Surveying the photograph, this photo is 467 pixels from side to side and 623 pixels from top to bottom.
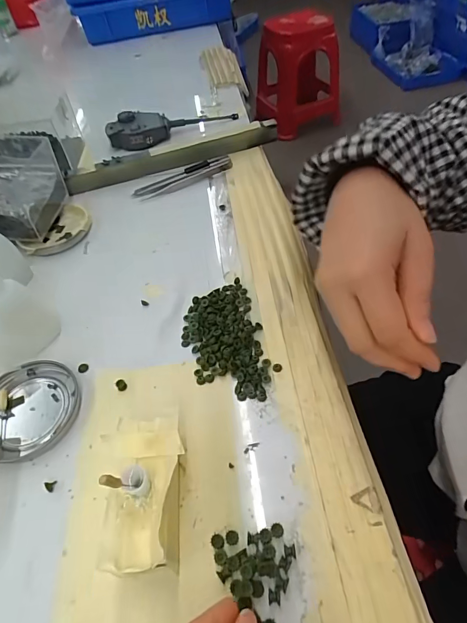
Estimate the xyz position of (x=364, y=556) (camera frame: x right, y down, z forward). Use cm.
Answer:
(7.4, 13.8, 21.4)

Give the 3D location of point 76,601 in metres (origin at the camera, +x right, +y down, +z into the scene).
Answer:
(-0.089, 0.165, 0.215)

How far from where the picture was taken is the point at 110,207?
447 millimetres

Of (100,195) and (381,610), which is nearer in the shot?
(381,610)

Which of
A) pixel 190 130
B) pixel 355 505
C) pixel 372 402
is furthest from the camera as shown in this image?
pixel 190 130

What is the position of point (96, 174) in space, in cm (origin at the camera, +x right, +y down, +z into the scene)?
(-17.1, -17.0, 47.2)

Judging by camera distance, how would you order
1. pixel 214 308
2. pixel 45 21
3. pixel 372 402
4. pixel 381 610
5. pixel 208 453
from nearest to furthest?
pixel 381 610 → pixel 208 453 → pixel 214 308 → pixel 372 402 → pixel 45 21

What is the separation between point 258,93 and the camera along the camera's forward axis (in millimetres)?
2075

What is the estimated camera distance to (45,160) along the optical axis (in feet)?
1.401

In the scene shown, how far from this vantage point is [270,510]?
0.233 m

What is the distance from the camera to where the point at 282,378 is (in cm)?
29.0

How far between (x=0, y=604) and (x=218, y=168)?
44.7 cm

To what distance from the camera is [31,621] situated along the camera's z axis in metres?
0.213

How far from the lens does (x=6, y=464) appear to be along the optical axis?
0.860 ft

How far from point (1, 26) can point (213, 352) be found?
1271 millimetres

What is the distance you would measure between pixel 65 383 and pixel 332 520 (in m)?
0.220

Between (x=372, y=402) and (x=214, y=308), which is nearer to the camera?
(x=214, y=308)

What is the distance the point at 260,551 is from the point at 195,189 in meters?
0.388

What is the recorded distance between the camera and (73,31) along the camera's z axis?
2.882 ft

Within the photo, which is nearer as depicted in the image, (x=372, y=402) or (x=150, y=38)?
(x=372, y=402)

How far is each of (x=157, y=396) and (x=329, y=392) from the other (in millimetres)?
131

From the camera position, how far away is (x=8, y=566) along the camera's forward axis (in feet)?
0.753

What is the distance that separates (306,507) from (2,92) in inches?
38.24
